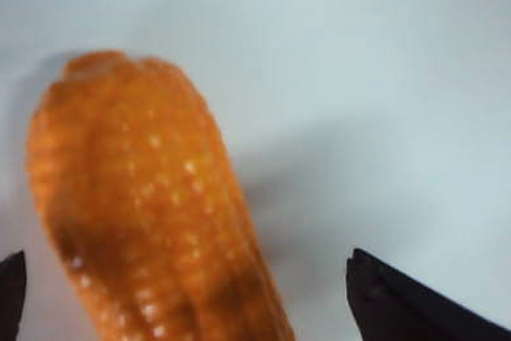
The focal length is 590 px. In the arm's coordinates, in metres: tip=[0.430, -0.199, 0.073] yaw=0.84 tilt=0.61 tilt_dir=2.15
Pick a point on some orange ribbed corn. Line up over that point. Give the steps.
Orange ribbed corn: at (167, 283)
Going straight down, the gripper lands at: (188, 271)
Offset right in the image: about -0.006 m
Offset up in the image: about -0.003 m
Image right, in the arm's axes = (cos(yaw), sin(yaw)) = (cos(0.84), sin(0.84)) = (0.667, 0.745)
Image up, in the arm's axes = (-sin(yaw), cos(yaw)) = (-0.745, 0.667)
Move = offset right * image right + offset up * image up = -0.006 * (0.667, 0.745) + (-0.003) * (-0.745, 0.667) = (-0.002, -0.006) m
New position = tip + move = (0.430, -0.199) + (-0.002, -0.006) = (0.428, -0.205) m
Distance to move = sqrt((-0.002)^2 + (-0.006)^2) = 0.006 m
Lined up before moving (within 0.02 m)? 0.006 < 0.02, so yes
